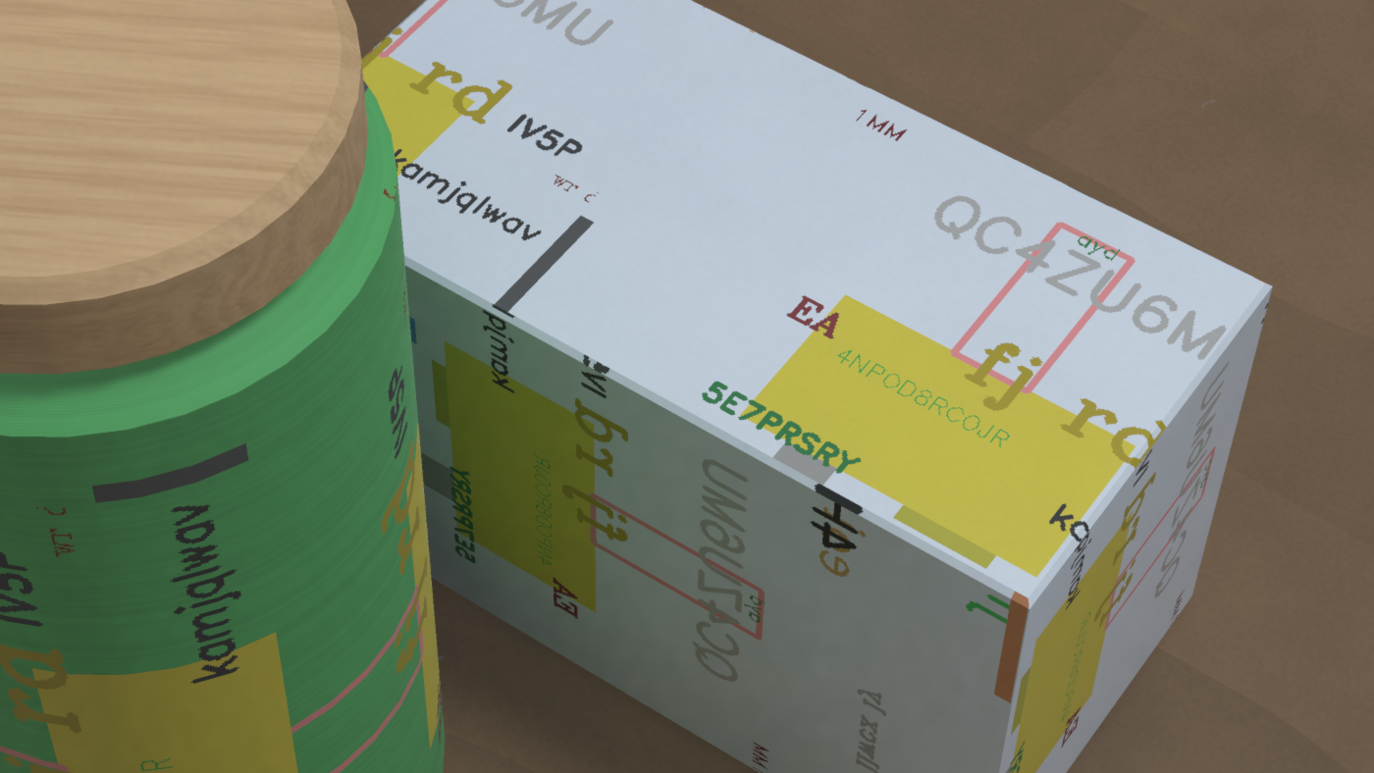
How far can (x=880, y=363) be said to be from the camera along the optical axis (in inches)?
15.27

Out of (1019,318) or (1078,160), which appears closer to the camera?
(1019,318)

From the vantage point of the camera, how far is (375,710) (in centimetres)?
38.2

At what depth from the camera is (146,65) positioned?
1.047 ft

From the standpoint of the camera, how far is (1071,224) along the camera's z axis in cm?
40.4

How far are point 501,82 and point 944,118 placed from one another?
0.122 m

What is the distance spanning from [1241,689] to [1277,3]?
5.87 inches

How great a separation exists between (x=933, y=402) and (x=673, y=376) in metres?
0.034

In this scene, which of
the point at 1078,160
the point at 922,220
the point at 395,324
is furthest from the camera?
the point at 1078,160

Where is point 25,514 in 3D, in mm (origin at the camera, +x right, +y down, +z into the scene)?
(-72, 14, 323)

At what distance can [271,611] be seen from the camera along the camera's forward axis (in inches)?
13.72

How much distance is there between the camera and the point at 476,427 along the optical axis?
415 mm

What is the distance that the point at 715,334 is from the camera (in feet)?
1.281

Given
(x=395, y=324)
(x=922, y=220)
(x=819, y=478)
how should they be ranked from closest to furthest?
(x=395, y=324) < (x=819, y=478) < (x=922, y=220)

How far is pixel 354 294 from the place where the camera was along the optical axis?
0.325 meters

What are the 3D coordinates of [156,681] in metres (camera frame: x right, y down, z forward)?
(-0.062, 0.035, 0.350)

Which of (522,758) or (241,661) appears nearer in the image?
(241,661)

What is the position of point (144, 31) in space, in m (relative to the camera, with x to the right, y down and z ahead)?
(-0.059, -0.038, 0.322)

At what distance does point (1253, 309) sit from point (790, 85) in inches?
2.85

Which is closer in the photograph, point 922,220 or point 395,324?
point 395,324

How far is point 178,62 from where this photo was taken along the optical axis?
0.319 metres

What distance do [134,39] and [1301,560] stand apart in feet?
0.712

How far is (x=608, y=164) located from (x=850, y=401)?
5.2cm
